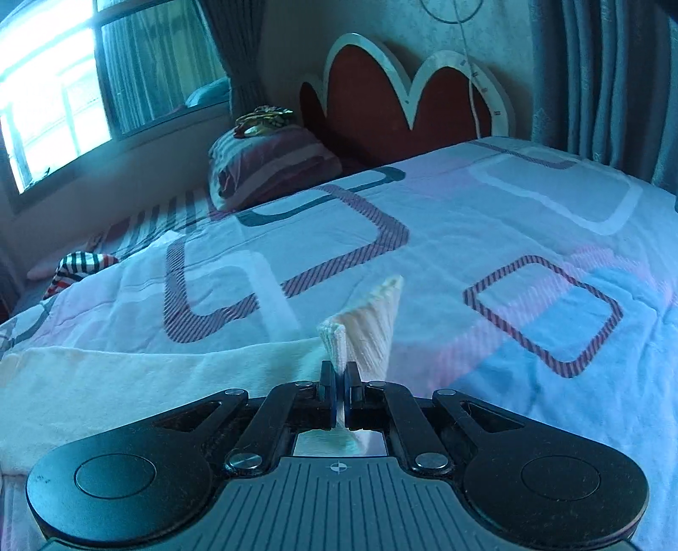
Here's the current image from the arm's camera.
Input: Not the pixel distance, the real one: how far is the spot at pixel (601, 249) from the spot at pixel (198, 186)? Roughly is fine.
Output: 190 cm
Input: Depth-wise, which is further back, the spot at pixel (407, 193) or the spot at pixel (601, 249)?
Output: the spot at pixel (407, 193)
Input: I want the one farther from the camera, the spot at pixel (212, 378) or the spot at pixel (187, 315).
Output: the spot at pixel (187, 315)
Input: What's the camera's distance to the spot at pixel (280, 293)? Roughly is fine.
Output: 26 cm
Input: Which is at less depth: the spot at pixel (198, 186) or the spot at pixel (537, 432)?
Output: the spot at pixel (537, 432)
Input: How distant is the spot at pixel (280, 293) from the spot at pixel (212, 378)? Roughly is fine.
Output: 9 cm
